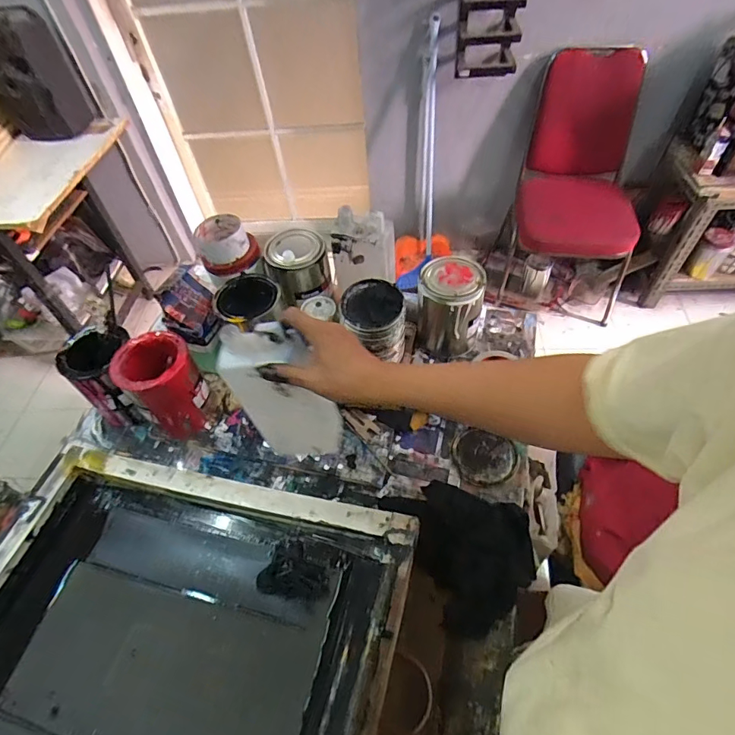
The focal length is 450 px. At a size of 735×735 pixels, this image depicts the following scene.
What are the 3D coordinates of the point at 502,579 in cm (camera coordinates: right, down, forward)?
(17.4, 27.4, 58.4)

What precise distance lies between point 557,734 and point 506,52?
1895 millimetres

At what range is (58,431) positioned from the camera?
2.218m

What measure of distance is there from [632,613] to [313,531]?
43.5cm

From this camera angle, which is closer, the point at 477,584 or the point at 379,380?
the point at 379,380

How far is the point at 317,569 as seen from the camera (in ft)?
1.921

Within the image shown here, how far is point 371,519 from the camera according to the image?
574 mm

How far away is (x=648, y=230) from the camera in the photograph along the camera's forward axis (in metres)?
2.011

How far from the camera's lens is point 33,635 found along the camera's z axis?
1.953 ft

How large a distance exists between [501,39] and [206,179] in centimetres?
149.2

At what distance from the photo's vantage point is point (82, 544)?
25.60 inches

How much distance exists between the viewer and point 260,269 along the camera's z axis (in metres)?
0.799

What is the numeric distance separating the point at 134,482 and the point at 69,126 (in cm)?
162.1

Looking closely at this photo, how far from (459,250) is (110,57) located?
5.442 ft

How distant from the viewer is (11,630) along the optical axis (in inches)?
23.13

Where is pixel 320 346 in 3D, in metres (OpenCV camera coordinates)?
(-0.051, -0.023, 0.488)

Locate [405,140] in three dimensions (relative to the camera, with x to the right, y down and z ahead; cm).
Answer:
(15.6, -92.4, 183.7)

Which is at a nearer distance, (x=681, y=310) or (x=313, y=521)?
(x=313, y=521)

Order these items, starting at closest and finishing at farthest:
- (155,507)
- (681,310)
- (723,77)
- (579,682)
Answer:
(579,682)
(155,507)
(723,77)
(681,310)

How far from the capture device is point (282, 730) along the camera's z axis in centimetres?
49.1

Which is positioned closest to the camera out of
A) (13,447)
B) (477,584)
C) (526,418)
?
(526,418)

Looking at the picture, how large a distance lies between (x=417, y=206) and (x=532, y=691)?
1.991 metres

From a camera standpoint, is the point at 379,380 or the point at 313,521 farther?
the point at 313,521
